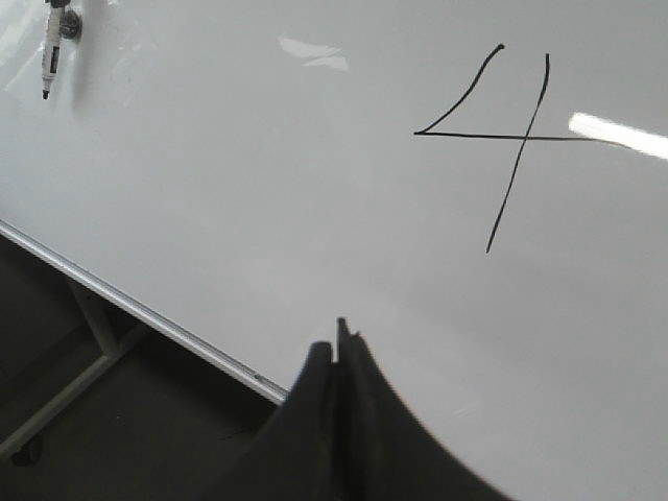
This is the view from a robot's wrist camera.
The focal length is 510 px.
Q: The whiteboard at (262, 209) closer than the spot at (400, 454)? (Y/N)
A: N
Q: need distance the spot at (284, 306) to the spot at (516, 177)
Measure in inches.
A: 9.0 in
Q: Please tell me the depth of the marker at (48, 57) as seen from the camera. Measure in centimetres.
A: 54.5 cm
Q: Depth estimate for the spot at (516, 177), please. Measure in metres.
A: 0.367 m
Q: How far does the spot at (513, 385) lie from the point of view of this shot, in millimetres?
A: 374 mm
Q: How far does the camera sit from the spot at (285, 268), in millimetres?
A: 464 mm
